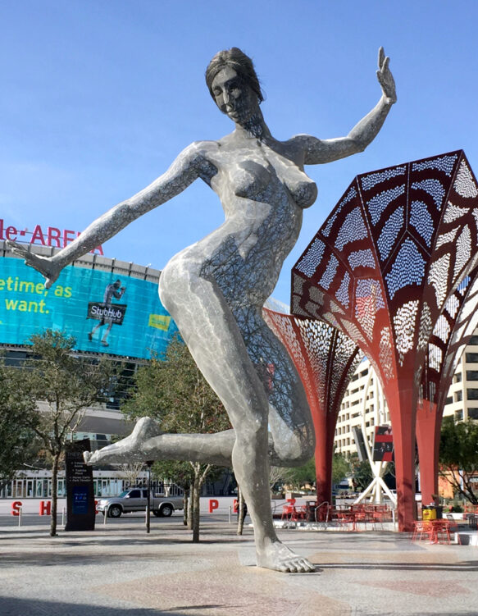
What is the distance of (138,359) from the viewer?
70.2 metres

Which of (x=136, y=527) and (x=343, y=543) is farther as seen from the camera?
(x=136, y=527)

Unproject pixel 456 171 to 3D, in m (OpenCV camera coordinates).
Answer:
(5.75, -3.59, 21.12)

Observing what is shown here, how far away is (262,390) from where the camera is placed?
817 cm

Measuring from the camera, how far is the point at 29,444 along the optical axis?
21125 millimetres

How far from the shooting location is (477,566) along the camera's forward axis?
11410mm

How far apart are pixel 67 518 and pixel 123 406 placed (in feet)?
24.6

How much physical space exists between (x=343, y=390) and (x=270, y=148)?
20949 mm

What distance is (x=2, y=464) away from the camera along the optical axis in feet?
61.7

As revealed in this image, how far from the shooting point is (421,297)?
22820 mm

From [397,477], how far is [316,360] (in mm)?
6374

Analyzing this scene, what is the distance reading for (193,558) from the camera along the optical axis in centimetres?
1227

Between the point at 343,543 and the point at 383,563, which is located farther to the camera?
the point at 343,543

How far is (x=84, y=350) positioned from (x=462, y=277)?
49.4 metres

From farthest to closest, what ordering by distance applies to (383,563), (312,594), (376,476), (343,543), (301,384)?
(376,476) → (343,543) → (383,563) → (301,384) → (312,594)

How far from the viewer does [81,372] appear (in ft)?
72.8

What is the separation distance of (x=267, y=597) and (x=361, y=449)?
6061 cm

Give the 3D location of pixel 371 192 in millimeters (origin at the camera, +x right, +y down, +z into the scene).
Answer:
(3699, -3233, 22412)

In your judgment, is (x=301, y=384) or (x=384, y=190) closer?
(x=301, y=384)

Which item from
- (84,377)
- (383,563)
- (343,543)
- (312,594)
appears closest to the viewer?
(312,594)

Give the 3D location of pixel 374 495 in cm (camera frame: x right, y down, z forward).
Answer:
(861, 1194, 4998)

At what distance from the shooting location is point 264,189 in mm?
8428

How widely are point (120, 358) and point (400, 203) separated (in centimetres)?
4989
